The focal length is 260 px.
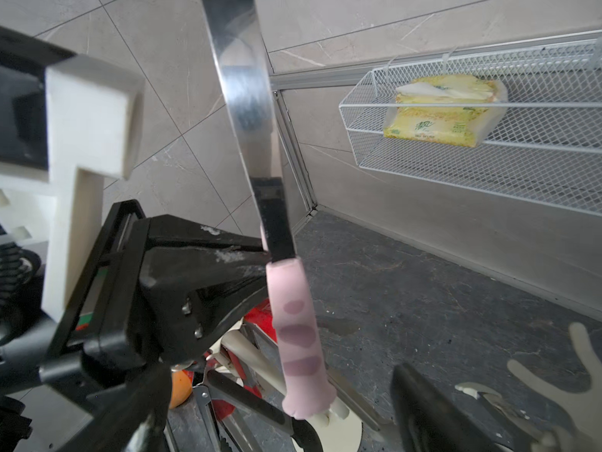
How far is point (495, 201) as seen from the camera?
50.8 cm

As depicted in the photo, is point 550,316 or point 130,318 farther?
point 550,316

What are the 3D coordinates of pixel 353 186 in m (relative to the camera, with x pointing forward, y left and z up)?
(0.770, -0.152, 0.109)

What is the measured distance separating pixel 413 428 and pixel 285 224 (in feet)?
0.24

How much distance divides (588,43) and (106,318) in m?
0.49

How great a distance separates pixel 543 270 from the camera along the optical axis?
0.53 m

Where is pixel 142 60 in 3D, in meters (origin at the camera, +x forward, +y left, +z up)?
(0.531, 0.342, 0.333)

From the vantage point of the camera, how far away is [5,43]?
0.202 ft

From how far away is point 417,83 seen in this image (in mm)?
355

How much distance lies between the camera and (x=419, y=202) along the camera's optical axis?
633 mm

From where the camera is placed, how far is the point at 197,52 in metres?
0.60

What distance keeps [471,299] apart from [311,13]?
64.2cm

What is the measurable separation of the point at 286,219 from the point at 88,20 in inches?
25.66

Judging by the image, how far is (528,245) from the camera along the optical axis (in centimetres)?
51.6

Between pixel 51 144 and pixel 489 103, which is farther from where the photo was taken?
pixel 489 103

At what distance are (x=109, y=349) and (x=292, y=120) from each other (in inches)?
30.58

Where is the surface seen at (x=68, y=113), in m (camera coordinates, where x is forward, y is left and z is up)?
(0.067, 0.065, 0.029)

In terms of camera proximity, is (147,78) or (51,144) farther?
(147,78)

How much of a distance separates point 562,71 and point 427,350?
0.45 m

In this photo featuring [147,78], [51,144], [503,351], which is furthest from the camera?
[147,78]

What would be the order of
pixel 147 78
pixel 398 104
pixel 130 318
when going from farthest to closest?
pixel 147 78 > pixel 398 104 > pixel 130 318

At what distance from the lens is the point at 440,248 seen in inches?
26.38

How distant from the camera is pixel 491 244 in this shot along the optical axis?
0.57 m
